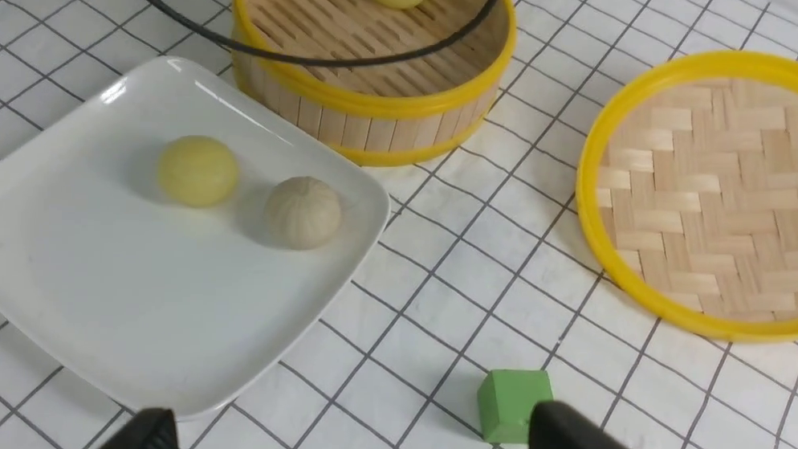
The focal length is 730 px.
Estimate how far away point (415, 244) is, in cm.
51.4
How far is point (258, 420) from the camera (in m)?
0.433
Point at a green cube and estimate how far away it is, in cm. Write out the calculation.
Location: (515, 388)
Endpoints: (515, 369), (515, 442)
Apparent size = 442 - 369 = 73 px
True size ≈ 4.3 cm
Distance from the camera = focal length × true size / apparent size = 730 × 4.3 / 73 = 43.0 cm
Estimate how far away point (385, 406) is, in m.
0.445
